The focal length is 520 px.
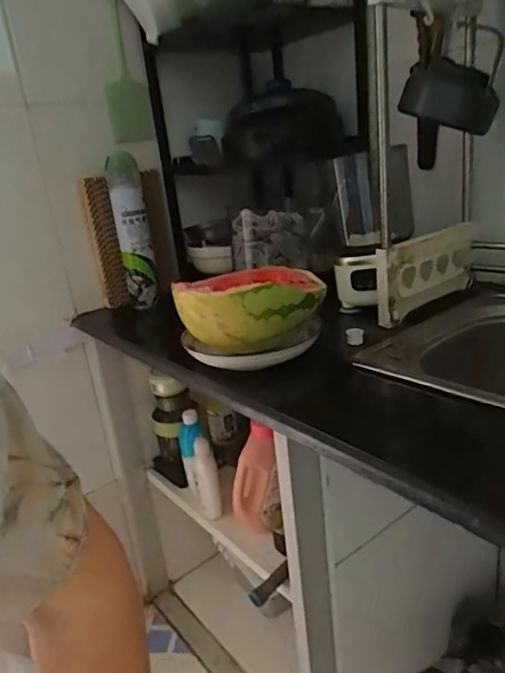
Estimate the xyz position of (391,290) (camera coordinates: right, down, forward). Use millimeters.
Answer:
(217, -72, 809)

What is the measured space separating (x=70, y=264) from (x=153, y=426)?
41.3 cm

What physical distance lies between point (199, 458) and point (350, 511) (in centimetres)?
37.4

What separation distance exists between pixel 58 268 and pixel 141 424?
0.408 metres

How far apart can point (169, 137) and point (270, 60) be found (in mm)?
283

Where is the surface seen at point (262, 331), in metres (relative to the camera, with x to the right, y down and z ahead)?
(0.013, -0.006, 0.653)

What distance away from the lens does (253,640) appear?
3.962 ft

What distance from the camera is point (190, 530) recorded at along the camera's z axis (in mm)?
1344

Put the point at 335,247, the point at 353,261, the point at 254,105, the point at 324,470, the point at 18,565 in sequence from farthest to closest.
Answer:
1. the point at 254,105
2. the point at 335,247
3. the point at 353,261
4. the point at 324,470
5. the point at 18,565

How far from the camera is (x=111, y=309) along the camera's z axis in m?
1.099

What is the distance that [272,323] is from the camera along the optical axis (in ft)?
2.127

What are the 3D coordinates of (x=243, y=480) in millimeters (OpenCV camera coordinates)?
(-17, 273, 981)

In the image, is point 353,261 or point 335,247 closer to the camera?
point 353,261

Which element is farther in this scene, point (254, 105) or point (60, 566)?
point (254, 105)

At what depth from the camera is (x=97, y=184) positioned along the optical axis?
1.029 metres

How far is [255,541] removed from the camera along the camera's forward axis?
994mm

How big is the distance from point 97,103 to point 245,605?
117.7 cm

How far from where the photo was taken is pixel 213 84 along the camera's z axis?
1.144 metres

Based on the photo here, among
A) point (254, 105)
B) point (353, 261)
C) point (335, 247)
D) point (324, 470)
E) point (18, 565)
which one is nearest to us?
point (18, 565)

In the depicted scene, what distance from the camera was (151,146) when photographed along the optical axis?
1137 millimetres

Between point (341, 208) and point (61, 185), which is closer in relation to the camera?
point (341, 208)

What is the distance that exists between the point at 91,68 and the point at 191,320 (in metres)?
0.681

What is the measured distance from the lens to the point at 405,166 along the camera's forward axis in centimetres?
94.6
